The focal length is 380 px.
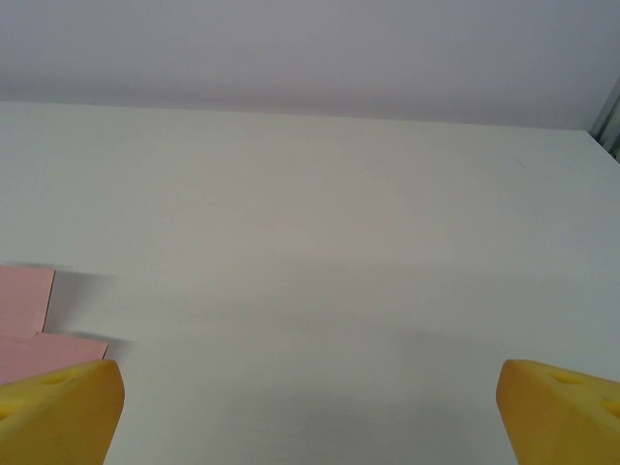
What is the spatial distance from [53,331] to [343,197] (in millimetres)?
220

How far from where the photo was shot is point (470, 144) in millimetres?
385

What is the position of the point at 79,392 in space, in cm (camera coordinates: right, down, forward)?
(-4.7, 3.3, 7.6)

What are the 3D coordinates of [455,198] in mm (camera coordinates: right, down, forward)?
(120, -28, 313)

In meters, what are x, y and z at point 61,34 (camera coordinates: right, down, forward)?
(-0.295, -0.233, 0.442)

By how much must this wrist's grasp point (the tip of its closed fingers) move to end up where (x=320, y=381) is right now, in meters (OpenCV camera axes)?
(0.003, 0.041, 0.100)

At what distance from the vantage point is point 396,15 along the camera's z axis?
15.56 inches

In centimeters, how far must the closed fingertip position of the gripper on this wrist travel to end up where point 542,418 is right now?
5.0

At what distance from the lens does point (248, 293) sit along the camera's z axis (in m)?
0.238

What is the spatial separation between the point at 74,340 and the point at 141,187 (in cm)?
15.4

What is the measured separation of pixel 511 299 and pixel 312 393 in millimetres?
136

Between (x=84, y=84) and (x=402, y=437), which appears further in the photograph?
(x=84, y=84)

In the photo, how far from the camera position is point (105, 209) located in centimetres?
30.5

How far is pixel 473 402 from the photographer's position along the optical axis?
18.3 centimetres

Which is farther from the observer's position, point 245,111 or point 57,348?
point 245,111

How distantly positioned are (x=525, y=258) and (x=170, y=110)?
0.406 meters

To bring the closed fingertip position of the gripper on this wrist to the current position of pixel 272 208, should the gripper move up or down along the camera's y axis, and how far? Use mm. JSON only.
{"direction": "up", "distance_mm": 54}

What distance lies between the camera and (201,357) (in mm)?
204

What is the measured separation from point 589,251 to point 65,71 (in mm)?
588

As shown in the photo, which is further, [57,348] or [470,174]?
[470,174]

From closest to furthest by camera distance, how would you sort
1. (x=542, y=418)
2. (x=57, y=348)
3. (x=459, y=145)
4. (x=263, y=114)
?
1. (x=542, y=418)
2. (x=57, y=348)
3. (x=459, y=145)
4. (x=263, y=114)

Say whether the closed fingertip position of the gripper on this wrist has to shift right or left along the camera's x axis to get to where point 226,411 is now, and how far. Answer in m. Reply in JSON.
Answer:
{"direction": "left", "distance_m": 0.042}

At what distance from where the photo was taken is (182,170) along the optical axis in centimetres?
35.0

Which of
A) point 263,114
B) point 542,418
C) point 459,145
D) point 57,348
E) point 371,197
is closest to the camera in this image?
point 542,418

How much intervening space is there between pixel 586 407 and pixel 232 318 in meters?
0.185

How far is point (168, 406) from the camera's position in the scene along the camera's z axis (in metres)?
0.184

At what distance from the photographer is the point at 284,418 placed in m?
0.179
